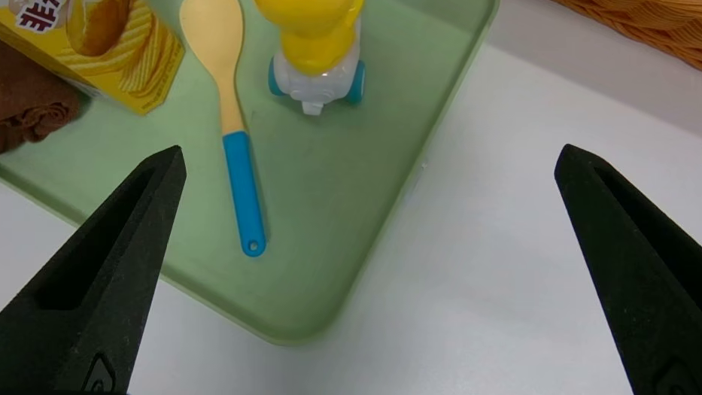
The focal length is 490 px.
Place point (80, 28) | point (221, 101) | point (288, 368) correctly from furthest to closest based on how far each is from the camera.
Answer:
point (221, 101) > point (288, 368) > point (80, 28)

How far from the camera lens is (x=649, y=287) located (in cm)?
8.5

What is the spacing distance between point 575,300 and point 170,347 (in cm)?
23.5

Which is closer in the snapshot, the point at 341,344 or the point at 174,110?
the point at 341,344

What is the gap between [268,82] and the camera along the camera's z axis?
31.0 cm

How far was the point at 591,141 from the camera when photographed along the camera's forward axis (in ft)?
0.964

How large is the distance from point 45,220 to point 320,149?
18.5cm

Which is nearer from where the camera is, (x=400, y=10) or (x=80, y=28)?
(x=80, y=28)

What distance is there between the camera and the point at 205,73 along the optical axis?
314 millimetres

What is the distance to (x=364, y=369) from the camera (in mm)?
280

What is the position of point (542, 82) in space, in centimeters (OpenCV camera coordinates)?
(11.6, -7.1, 30.2)

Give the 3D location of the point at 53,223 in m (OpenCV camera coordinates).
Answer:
(-0.193, 0.017, 0.306)

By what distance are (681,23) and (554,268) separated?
0.474 ft

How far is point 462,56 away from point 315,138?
0.344 feet

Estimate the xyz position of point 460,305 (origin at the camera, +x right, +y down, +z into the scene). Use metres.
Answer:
(0.061, 0.061, 0.283)

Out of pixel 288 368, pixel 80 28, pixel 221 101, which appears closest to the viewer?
pixel 80 28

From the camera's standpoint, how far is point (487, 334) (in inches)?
10.99

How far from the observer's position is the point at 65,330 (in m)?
0.067

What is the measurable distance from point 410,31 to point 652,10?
0.130 metres

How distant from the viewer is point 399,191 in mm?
294

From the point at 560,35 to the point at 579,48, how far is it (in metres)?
0.014

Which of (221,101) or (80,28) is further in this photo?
(221,101)

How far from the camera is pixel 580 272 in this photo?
282 mm
